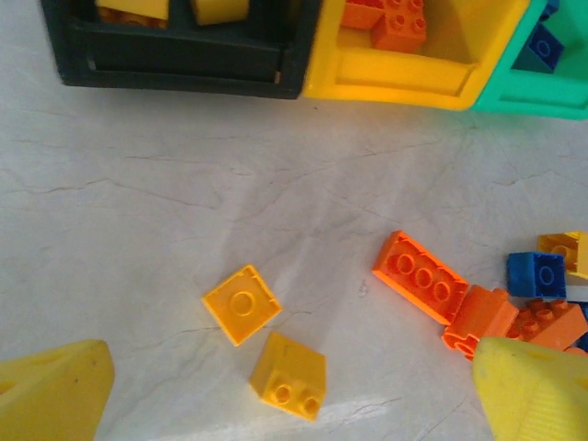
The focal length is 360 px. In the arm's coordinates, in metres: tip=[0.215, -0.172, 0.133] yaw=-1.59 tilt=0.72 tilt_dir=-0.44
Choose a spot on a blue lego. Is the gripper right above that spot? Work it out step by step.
Blue lego: pixel (544, 48)
Going straight down, the gripper lands at: (222, 325)
Gap right in the picture: about 0.242 m
Gap up in the picture: about 0.205 m
Picture right, in the arm's axes = (cos(yaw), sin(yaw)) = (cos(-1.59), sin(-1.59)) = (-0.019, -1.000)
Picture up, in the arm's axes = (-sin(yaw), cos(yaw)) = (1.000, -0.019)
Move = gap right * picture right + gap up * picture up = 0.242 * (-0.019, -1.000) + 0.205 * (1.000, -0.019) = (0.200, -0.246) m
Target = tip + move = (0.215, -0.172) + (0.200, -0.246) = (0.415, -0.418) m
Distance to move = sqrt(0.200^2 + (-0.246)^2) = 0.317 m
Lined up (within 0.02 m)? 0.317 >= 0.02, so no
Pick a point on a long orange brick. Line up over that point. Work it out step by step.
Long orange brick: pixel (423, 277)
Going straight down, the gripper lands at: (222, 325)
Gap right in the picture: about 0.130 m
Gap up in the picture: about 0.026 m
Picture right, in the arm's axes = (cos(yaw), sin(yaw)) = (cos(-1.59), sin(-1.59)) = (-0.019, -1.000)
Picture up, in the arm's axes = (-sin(yaw), cos(yaw)) = (1.000, -0.019)
Move = gap right * picture right + gap up * picture up = 0.130 * (-0.019, -1.000) + 0.026 * (1.000, -0.019) = (0.024, -0.130) m
Target = tip + move = (0.215, -0.172) + (0.024, -0.130) = (0.239, -0.302) m
Distance to move = sqrt(0.024^2 + (-0.130)^2) = 0.132 m
Lined up to begin with (within 0.02 m)? 0.132 >= 0.02, so no
